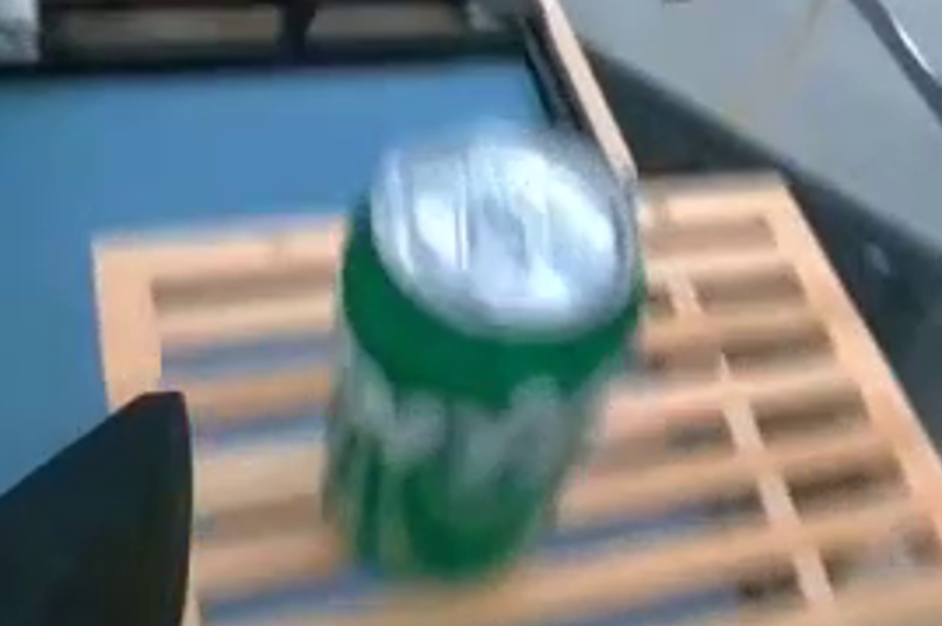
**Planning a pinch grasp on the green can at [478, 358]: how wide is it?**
about 2.4 inches

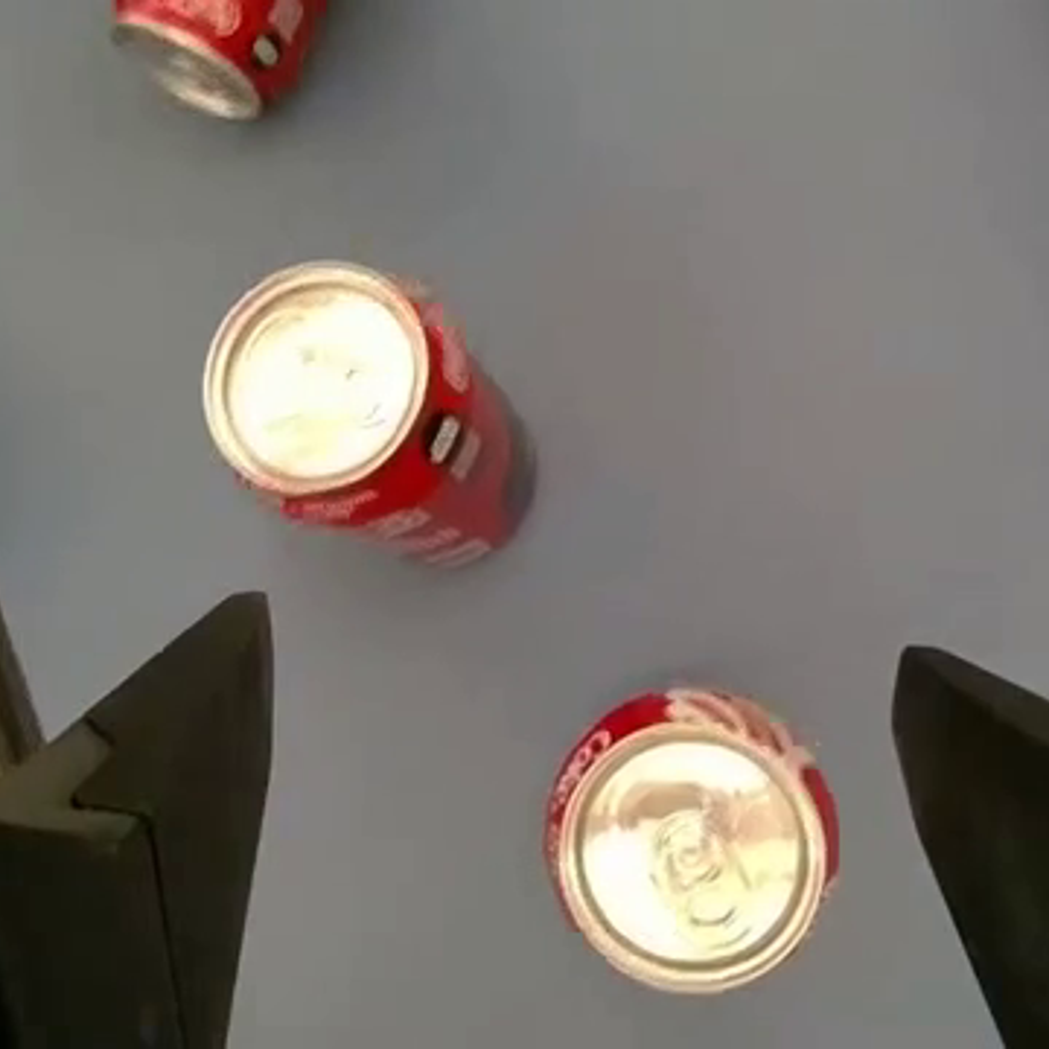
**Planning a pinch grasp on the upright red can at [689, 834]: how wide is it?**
about 2.3 inches

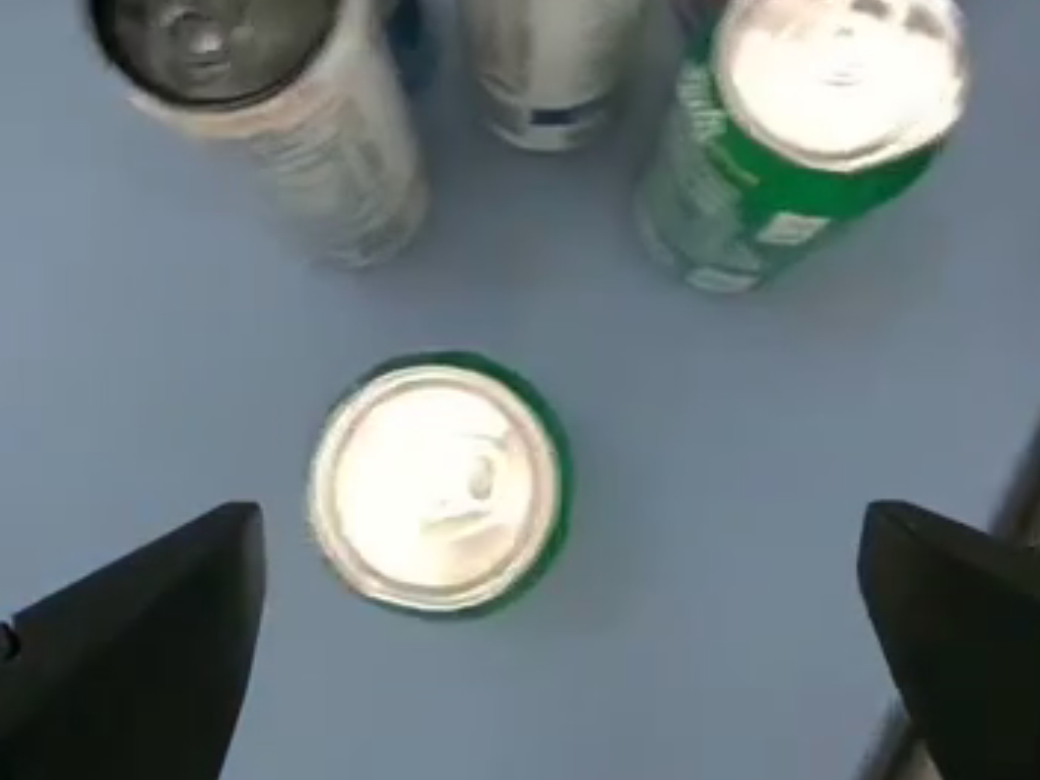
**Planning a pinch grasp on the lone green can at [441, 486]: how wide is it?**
about 2.3 inches

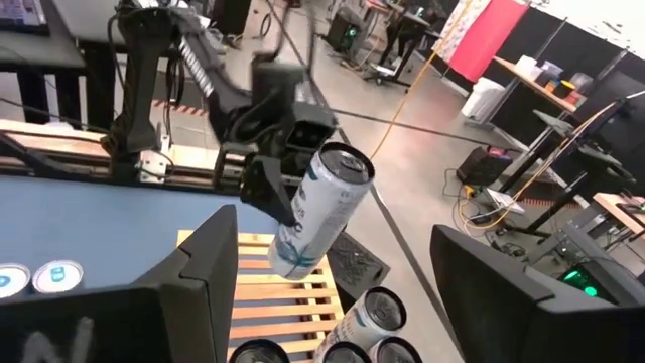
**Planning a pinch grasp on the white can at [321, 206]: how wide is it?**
about 2.3 inches

